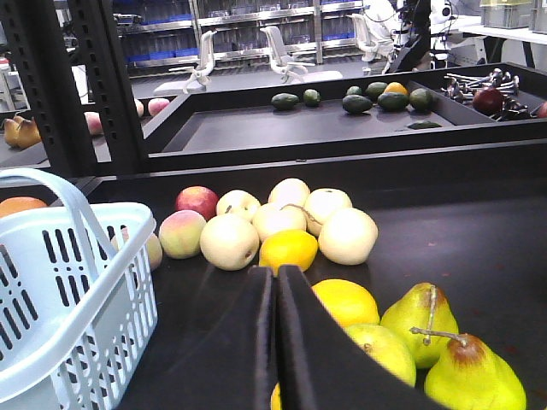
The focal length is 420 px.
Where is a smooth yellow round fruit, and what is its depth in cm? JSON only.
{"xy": [291, 247], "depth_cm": 57.8}
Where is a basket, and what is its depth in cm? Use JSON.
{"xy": [79, 318], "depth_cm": 32.1}
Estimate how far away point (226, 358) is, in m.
0.072
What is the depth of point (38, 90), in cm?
81.9
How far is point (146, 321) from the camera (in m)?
0.488
